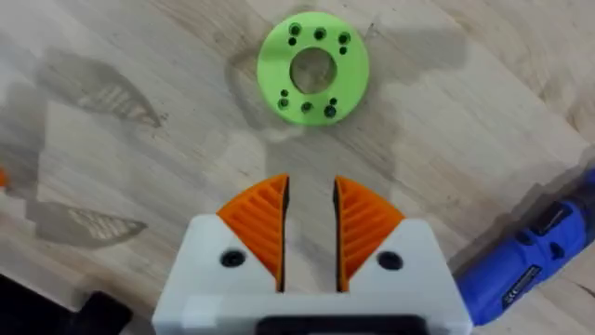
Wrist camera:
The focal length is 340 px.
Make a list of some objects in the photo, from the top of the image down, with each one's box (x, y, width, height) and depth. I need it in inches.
- green ring: [258, 12, 111, 114]; 10.4 in
- blue power tool: [457, 169, 138, 157]; 11.9 in
- black plastic part: [531, 202, 41, 34]; 11.9 in
- black plastic part: [515, 231, 20, 15]; 12.3 in
- black plastic part: [549, 242, 16, 19]; 11.9 in
- black plastic part: [220, 249, 25, 19]; 4.3 in
- black plastic part: [377, 251, 26, 20]; 4.3 in

